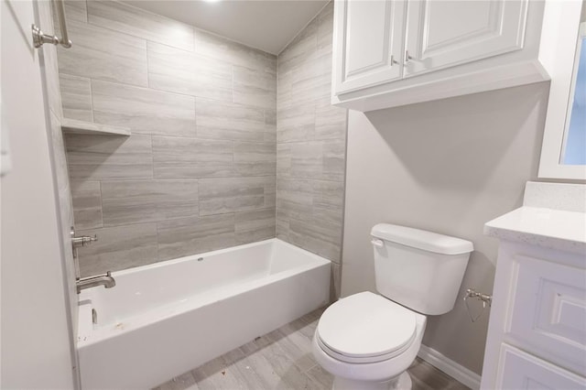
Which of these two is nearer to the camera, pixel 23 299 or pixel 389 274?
pixel 23 299

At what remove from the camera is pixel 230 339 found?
1.59m

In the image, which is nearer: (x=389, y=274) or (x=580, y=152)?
(x=580, y=152)

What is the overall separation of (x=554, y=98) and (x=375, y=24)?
2.67ft

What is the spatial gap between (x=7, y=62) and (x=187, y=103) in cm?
157

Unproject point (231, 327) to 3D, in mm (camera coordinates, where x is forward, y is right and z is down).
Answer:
(1586, -382, 818)

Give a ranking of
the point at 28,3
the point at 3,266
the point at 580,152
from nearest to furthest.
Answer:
the point at 3,266
the point at 28,3
the point at 580,152

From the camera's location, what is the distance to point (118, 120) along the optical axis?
1.74 metres

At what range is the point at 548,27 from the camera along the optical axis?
90 cm

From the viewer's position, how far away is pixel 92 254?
1745 millimetres

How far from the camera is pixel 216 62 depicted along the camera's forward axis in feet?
6.88

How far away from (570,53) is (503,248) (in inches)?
36.0

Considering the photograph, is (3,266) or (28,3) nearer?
(3,266)

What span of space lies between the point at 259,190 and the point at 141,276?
1.18m

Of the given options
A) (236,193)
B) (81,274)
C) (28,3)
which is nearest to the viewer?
(28,3)

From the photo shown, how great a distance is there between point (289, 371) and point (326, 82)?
1.97 m

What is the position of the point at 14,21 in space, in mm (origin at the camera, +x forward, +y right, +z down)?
(551, -599, -373)

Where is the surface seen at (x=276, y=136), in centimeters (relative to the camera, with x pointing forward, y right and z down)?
(252, -17, -57)

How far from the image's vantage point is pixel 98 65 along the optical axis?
1636 millimetres

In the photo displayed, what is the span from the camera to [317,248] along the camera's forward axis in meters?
2.21

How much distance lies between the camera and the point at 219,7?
1.81 meters

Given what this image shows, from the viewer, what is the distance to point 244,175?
7.76 ft

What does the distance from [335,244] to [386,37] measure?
55.6 inches
